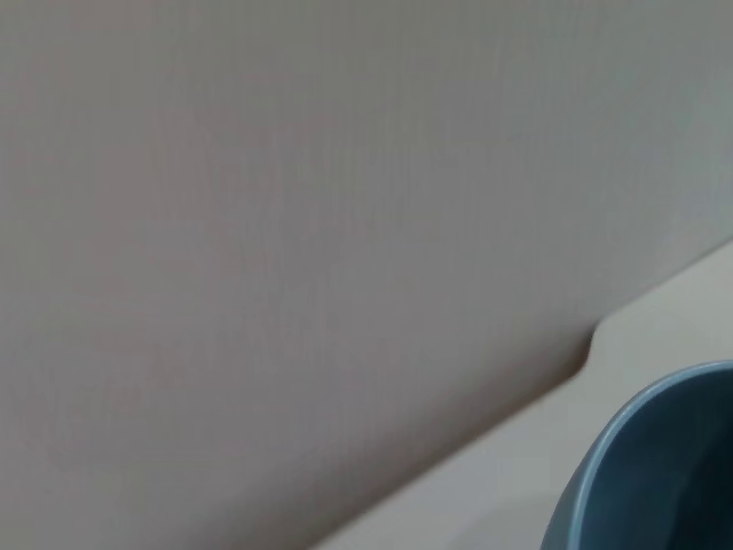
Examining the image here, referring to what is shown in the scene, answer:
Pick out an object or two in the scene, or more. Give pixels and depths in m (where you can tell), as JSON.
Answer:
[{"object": "blue bowl", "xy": [641, 470]}, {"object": "grey wall", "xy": [286, 229], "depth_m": 0.258}]

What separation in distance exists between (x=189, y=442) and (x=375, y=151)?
13.9cm

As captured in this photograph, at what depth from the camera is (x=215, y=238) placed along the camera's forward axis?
0.793ft

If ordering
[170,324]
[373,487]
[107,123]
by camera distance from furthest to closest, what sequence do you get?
[373,487]
[170,324]
[107,123]

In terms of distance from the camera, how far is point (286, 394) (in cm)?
30.5

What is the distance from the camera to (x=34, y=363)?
0.746ft

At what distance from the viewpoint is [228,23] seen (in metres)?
0.208

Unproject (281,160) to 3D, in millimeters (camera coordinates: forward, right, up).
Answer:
(241, -27, 40)

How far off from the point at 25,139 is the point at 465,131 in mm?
164

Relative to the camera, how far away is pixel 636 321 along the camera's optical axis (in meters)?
0.446

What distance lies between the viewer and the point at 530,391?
0.436 metres

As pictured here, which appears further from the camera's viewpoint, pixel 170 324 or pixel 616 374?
pixel 616 374

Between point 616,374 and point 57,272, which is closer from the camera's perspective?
point 57,272

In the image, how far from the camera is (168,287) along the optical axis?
241 mm

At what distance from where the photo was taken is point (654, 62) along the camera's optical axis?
33.4cm

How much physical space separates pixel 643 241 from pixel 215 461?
0.921 ft

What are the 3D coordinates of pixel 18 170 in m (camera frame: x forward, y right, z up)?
(0.195, -0.094, 0.030)

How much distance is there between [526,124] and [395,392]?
0.144 meters
